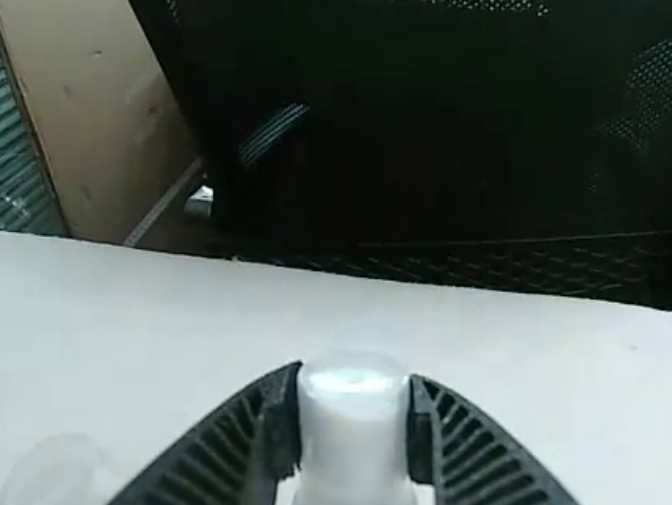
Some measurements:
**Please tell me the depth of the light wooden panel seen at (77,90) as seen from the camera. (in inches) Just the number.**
47.2

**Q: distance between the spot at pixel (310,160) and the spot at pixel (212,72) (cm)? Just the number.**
9.6

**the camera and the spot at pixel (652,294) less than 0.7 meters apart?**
Yes.

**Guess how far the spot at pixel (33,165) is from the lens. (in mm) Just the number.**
1135

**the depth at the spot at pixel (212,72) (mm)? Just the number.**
537

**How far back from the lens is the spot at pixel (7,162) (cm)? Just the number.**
109.9

